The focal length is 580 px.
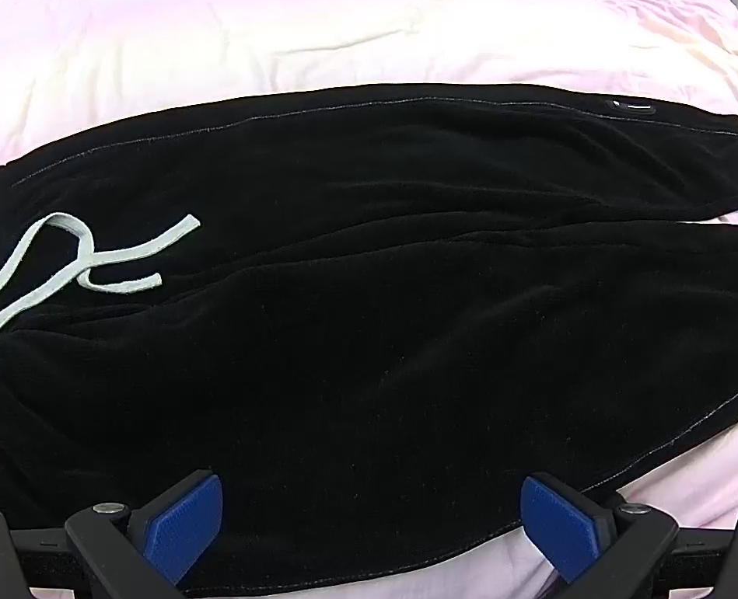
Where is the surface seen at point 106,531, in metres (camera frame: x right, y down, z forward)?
(-0.044, 0.038, 0.084)

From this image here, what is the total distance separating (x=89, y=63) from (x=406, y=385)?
1.813 feet

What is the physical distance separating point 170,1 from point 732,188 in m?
0.751

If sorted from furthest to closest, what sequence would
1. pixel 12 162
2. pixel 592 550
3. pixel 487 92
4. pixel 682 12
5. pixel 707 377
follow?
pixel 682 12
pixel 487 92
pixel 12 162
pixel 707 377
pixel 592 550

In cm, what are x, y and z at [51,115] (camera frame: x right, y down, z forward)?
(-34.6, -20.8, 54.9)

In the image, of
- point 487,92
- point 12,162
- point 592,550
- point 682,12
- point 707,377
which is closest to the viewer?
point 592,550

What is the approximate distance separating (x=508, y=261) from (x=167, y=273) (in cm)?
26.0

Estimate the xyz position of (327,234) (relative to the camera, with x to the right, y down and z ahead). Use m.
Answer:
(-0.033, -0.051, 0.454)

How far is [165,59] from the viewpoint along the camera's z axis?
61.7 cm

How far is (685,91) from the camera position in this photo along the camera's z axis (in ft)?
2.195

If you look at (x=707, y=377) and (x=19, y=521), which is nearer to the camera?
(x=19, y=521)

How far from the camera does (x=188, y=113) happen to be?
0.540 m

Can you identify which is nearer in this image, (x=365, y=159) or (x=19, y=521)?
(x=19, y=521)

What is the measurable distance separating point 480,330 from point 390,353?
62 millimetres

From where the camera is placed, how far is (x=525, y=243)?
44.7 cm

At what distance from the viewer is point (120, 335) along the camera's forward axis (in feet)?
1.191

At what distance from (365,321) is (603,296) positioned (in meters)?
0.187

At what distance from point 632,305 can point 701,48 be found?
604 millimetres

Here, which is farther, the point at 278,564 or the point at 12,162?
the point at 12,162

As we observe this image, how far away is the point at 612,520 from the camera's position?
0.094 meters

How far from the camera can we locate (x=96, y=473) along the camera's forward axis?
0.322 meters

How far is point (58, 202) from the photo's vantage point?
44.5cm

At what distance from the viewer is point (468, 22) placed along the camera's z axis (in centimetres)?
69.8
